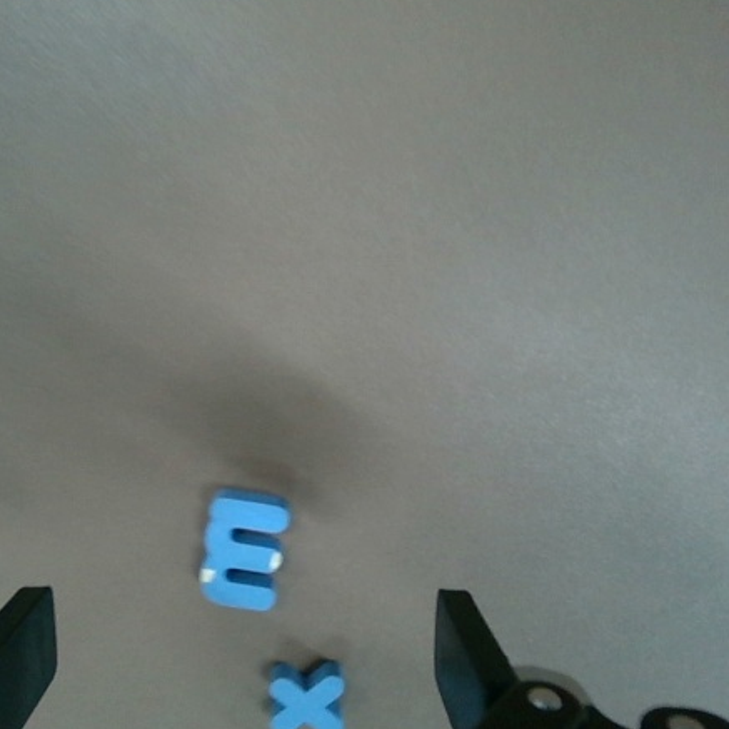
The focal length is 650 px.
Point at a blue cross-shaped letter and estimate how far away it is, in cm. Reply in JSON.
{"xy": [304, 699], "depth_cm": 21.1}
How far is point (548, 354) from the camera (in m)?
0.19
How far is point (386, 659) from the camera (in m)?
0.22
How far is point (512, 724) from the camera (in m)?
0.10
